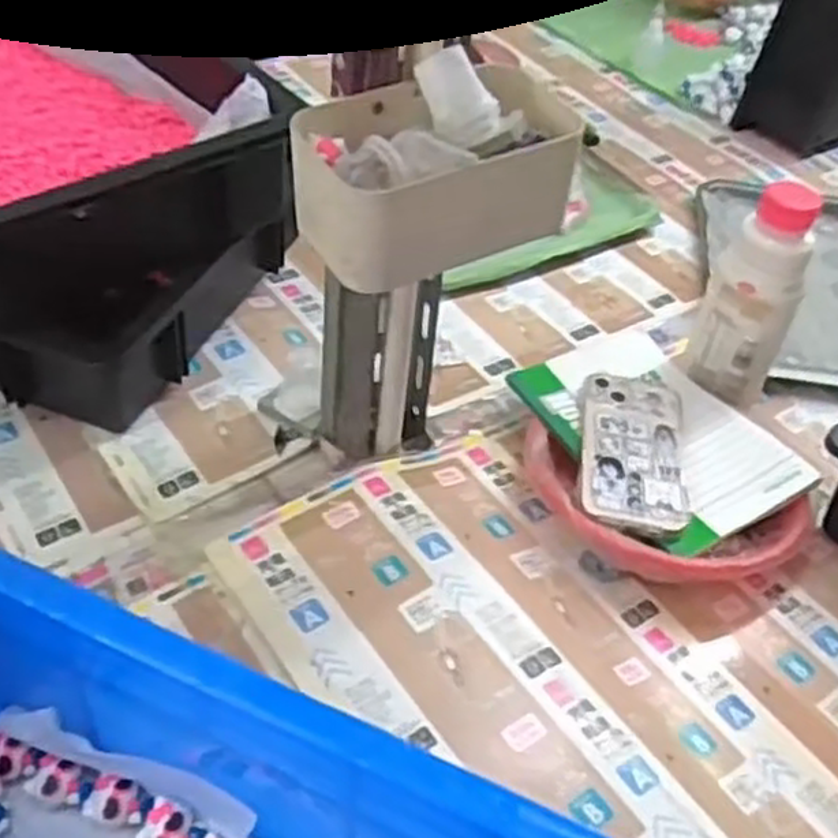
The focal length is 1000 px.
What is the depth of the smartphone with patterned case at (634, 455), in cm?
71.9
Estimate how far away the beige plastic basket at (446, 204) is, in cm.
52.5
